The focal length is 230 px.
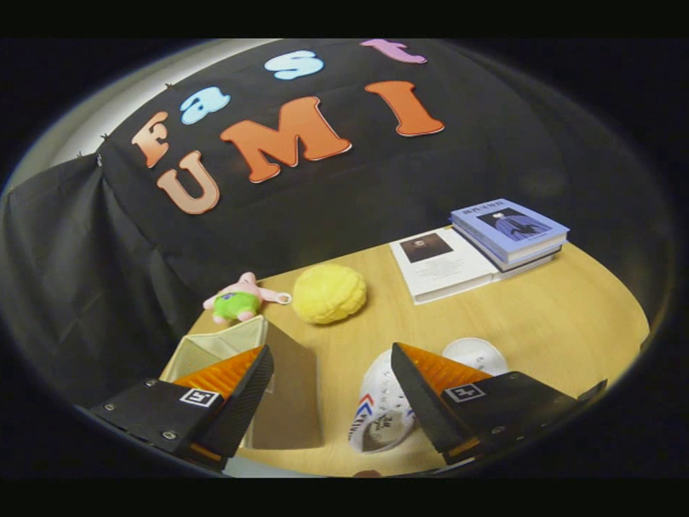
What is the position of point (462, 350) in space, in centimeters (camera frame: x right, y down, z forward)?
(16.5, 14.2, 27.1)

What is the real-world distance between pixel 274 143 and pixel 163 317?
38.51 inches

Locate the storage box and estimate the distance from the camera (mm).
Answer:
(284,402), 214 mm

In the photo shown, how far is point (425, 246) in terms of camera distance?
552mm

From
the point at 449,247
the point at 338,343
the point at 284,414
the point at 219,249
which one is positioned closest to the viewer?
the point at 284,414

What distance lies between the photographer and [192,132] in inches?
22.08

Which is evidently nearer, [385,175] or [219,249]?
[385,175]

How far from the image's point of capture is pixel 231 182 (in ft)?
2.226

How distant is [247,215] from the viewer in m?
0.748

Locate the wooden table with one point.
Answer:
[546,323]

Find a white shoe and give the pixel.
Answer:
(385, 413)

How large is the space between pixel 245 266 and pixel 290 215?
1.027 ft

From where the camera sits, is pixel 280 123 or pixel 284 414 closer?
pixel 284 414

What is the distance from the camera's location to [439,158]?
621mm

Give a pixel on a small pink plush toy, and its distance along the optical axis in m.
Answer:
(241, 298), 0.548 m

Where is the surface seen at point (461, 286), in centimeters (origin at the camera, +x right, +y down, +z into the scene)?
(21.7, 5.6, 39.6)

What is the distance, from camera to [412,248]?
1.874 feet

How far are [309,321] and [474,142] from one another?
0.752m

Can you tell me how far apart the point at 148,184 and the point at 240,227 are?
0.485 metres

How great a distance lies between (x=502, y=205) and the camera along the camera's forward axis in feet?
1.607

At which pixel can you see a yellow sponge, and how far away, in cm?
[329,293], 41.9 cm

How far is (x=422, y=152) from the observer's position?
2.023 ft
